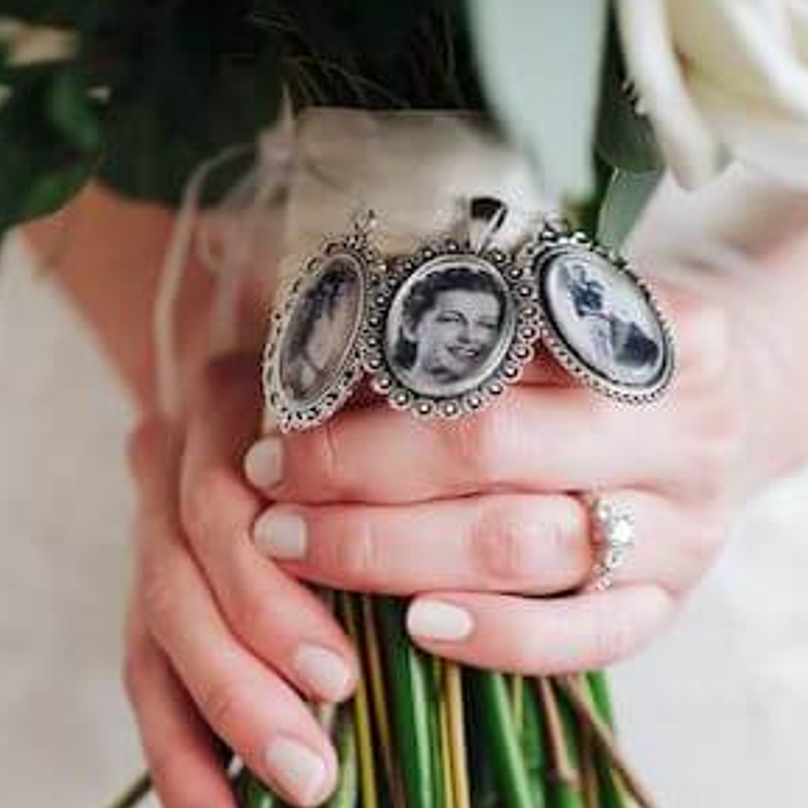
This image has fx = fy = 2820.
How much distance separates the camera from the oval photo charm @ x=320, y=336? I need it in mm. 515 millimetres
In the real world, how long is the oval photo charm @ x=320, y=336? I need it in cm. 3.7 centimetres
